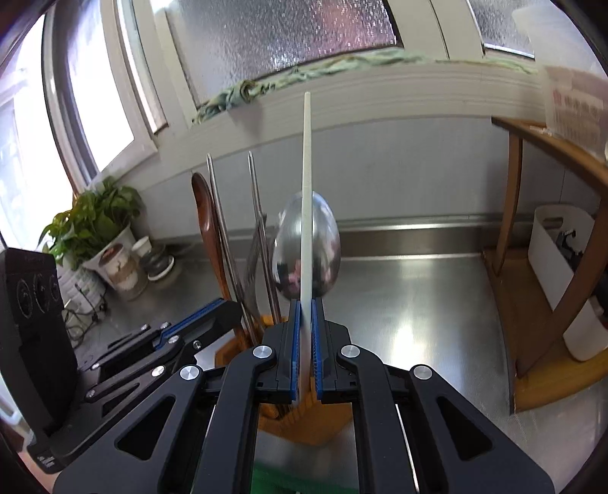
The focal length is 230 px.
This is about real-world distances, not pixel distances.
Input: Please give distance of the spot at [428, 167] from the spot at [390, 124].
Output: 2.8 inches
Input: Of the spot at [310, 253] and the spot at [357, 101], which has the smaller depth?
Output: the spot at [310, 253]
Input: Which one is closer to the lens, the spot at [334, 271] or the spot at [282, 170], in this image?
Output: the spot at [334, 271]
Input: Which is nearest the camera out of the spot at [390, 124] and the spot at [280, 376]?
Output: the spot at [280, 376]
Input: What depth would a depth sensor at the camera report for the spot at [428, 167]?
Output: 9.8 inches
Input: What's the length of the vector from the spot at [334, 271] to the spot at [282, 170]?
Output: 8.6 inches
Input: Could you work out the distance between the spot at [280, 376] and the spot at [357, 101]?
Output: 10.7 inches
